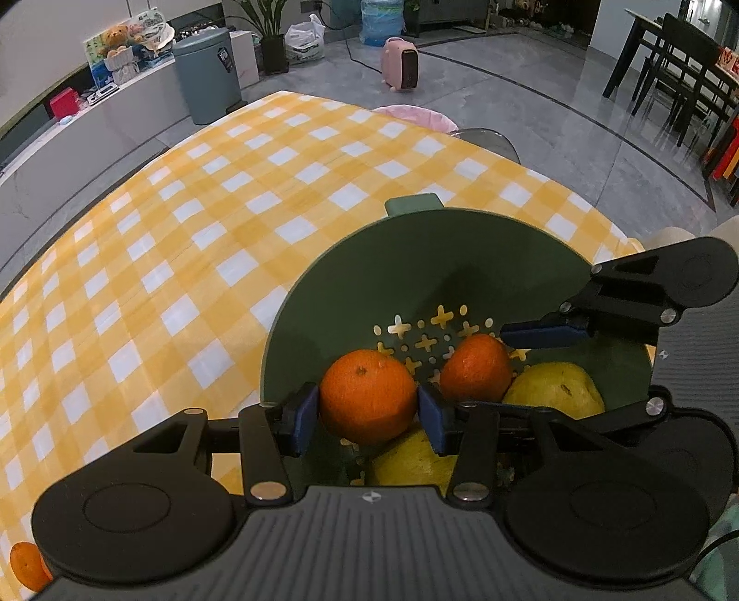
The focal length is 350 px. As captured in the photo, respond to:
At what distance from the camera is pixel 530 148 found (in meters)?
1.110

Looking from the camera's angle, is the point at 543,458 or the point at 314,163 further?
the point at 314,163

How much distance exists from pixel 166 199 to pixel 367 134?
0.249m

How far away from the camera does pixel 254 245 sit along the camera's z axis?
11.17 inches

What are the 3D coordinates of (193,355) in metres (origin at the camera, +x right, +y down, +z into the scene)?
(-0.131, 0.033, 0.230)

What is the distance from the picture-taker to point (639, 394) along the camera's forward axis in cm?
14.0

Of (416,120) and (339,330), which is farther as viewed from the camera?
(416,120)

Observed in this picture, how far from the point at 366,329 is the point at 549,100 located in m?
1.907

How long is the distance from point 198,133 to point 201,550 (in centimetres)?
51.8

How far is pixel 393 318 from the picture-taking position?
23.6cm

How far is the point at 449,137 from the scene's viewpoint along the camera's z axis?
36.5 cm

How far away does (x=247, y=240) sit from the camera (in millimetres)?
287

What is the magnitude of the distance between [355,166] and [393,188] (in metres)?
0.054

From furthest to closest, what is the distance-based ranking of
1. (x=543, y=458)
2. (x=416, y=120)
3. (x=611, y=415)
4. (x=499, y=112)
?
(x=499, y=112), (x=416, y=120), (x=611, y=415), (x=543, y=458)

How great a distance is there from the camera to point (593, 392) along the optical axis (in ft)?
0.498

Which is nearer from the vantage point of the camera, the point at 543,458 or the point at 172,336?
the point at 543,458

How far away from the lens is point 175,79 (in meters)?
1.098

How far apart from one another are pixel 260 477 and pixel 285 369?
0.095 m

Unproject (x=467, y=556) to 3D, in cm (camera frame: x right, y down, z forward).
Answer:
(1.5, 3.9, 4.2)

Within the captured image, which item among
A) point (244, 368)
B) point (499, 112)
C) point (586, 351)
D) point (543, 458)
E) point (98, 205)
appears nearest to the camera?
point (543, 458)

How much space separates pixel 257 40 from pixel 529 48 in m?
2.233

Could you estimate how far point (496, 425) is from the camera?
0.092m

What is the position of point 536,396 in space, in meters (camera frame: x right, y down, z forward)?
(0.085, 0.045, 0.159)
